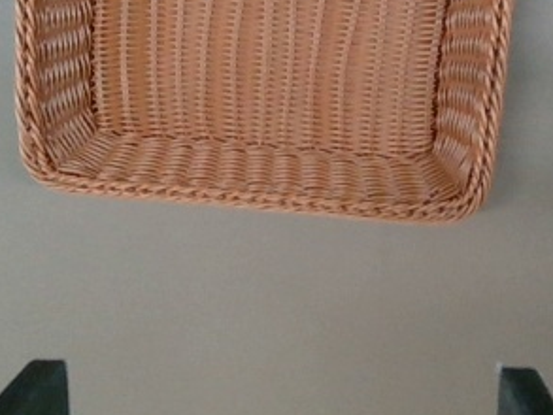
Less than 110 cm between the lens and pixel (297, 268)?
yes
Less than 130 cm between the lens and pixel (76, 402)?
yes
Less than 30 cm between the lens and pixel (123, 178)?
no
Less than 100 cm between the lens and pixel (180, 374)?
yes
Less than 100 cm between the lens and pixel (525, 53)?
yes
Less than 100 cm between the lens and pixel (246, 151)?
yes
